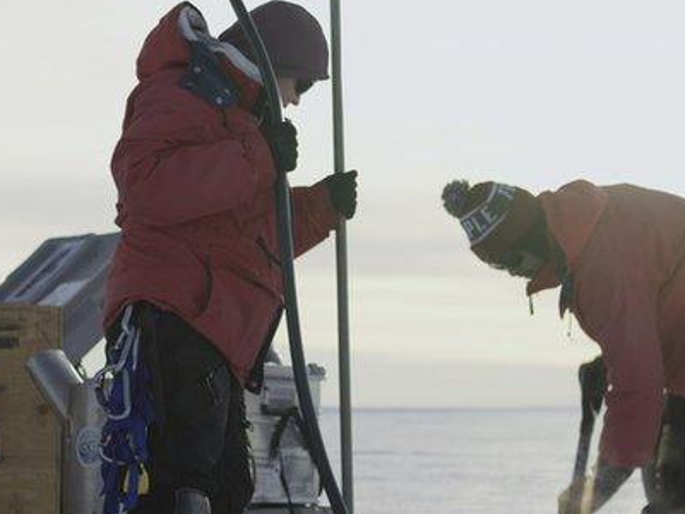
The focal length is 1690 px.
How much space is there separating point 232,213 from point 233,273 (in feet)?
0.45

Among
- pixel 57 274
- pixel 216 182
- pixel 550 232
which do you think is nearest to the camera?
pixel 216 182

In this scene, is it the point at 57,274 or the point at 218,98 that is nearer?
the point at 218,98

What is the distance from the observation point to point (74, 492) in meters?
5.12

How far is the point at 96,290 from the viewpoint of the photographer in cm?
685

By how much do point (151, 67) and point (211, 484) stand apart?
96cm

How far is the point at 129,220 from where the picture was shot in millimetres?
3826

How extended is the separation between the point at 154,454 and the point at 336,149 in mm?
889

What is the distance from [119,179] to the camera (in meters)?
3.83

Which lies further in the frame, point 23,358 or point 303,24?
point 23,358

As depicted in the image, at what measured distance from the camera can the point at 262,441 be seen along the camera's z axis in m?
5.82

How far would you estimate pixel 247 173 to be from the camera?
3.67 metres

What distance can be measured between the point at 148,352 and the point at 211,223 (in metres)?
0.34

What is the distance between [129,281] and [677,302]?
1978 mm

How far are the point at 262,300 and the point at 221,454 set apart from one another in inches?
14.4

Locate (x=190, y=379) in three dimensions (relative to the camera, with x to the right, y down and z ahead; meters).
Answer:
(-0.33, 0.27, 3.70)

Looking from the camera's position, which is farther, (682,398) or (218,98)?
(682,398)

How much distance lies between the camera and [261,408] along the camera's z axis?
19.2 ft

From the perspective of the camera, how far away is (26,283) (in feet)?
24.4

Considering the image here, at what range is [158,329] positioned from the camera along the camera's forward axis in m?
3.73

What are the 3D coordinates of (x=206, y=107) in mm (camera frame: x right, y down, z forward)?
(-303, -334, 3766)

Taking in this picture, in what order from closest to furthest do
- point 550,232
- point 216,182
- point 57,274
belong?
point 216,182 < point 550,232 < point 57,274

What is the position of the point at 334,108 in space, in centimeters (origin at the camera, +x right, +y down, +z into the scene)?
(-2, -36, 409)
